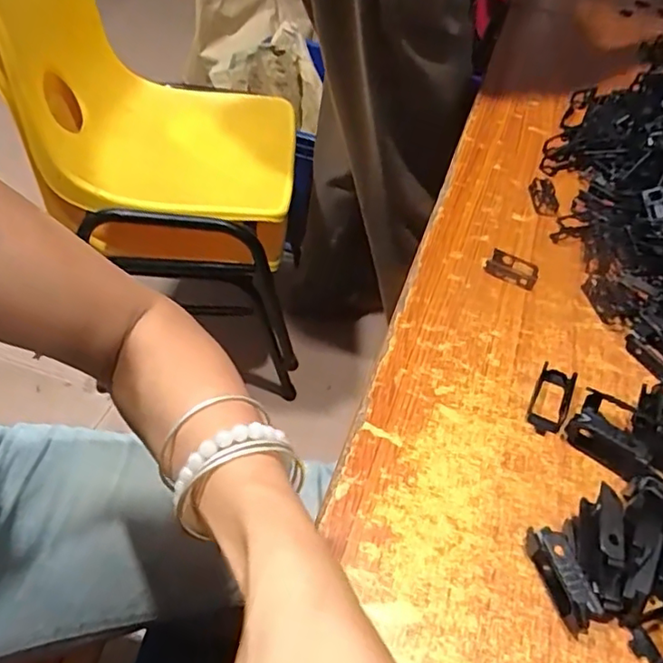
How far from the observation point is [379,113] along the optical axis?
2.384ft

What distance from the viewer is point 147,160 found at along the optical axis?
852mm

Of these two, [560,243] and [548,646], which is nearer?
[548,646]

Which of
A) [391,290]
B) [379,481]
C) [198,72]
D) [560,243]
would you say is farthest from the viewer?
[198,72]

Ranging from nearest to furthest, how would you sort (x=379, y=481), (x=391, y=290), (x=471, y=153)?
(x=379, y=481) < (x=471, y=153) < (x=391, y=290)

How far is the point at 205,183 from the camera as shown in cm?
84.8

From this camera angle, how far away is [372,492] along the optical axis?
0.334m

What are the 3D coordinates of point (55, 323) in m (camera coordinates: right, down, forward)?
(-0.133, -0.004, 0.280)

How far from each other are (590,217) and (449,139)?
0.849 feet

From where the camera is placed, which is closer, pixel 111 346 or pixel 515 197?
pixel 111 346

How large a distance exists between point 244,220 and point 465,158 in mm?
335

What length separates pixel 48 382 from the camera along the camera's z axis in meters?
1.049

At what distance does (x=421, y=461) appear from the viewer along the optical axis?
34.9 cm

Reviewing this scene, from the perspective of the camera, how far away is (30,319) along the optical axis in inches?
10.83

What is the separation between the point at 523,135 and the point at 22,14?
67.1cm

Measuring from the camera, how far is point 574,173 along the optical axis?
553 mm

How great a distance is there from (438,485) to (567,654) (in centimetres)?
10.3

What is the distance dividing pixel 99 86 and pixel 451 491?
2.651 feet

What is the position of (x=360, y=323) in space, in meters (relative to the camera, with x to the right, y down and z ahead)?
(0.056, -0.015, 1.143)

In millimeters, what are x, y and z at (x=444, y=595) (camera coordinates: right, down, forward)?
(58, 136, 300)

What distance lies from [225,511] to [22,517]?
0.253m

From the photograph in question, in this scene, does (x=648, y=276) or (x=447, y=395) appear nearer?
(x=447, y=395)

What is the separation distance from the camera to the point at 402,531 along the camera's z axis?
320 mm
